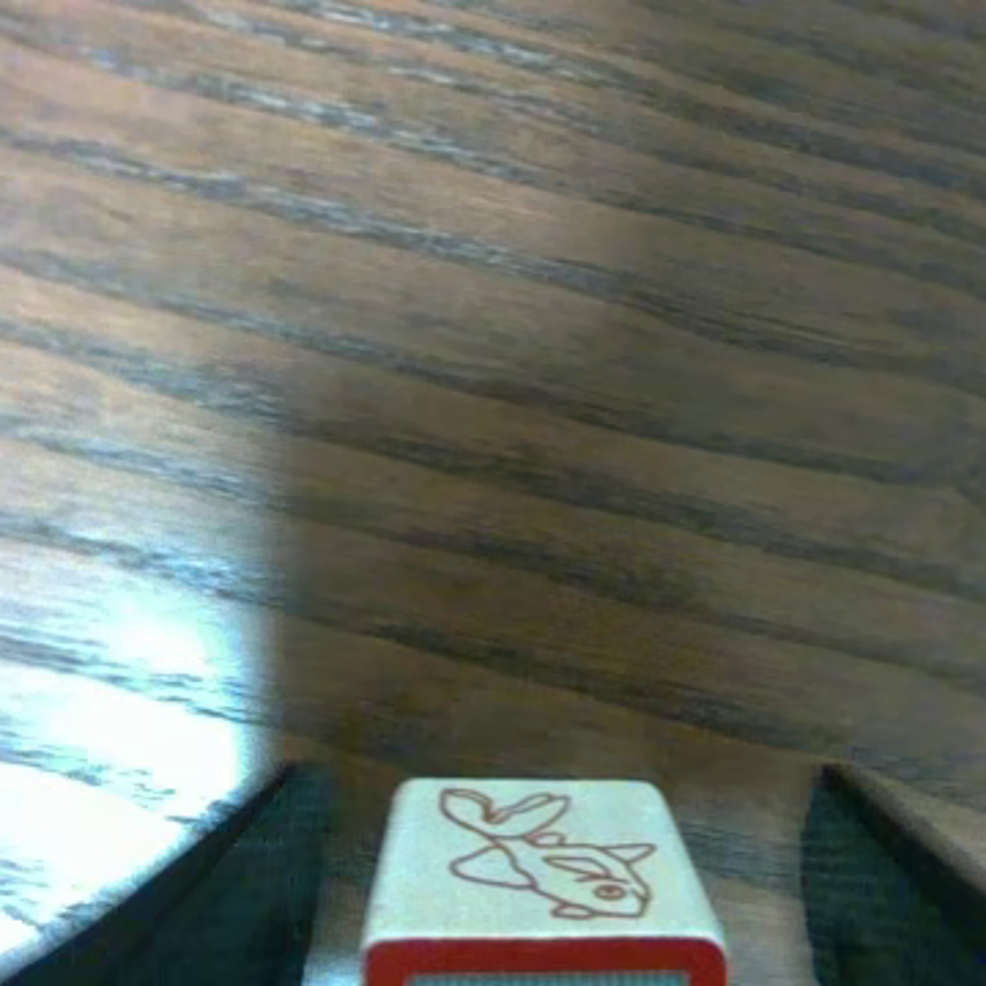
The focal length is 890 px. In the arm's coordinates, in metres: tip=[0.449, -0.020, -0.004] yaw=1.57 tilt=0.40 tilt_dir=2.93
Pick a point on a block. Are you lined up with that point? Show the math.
Block: pixel (538, 891)
Where the gripper would land: (546, 809)
Gap right in the picture ≈ -0.002 m
Gap up in the picture ≈ 0.002 m
Picture right, in the arm's axes = (cos(yaw), sin(yaw)) = (cos(1.57), sin(1.57)) = (0.001, 1.000)
Picture up, in the arm's axes = (-sin(yaw), cos(yaw)) = (-1.000, 0.001)
Move = gap right × picture right + gap up × picture up = -0.002 × (0.001, 1.000) + 0.002 × (-1.000, 0.001) = (-0.002, -0.002) m
New position = tip + move = (0.449, -0.020) + (-0.002, -0.002) = (0.447, -0.022) m
Distance to move = √((-0.002)² + (-0.002)²) = 0.003 m
Lined up (within 0.02 m)? 0.003 < 0.02, so yes
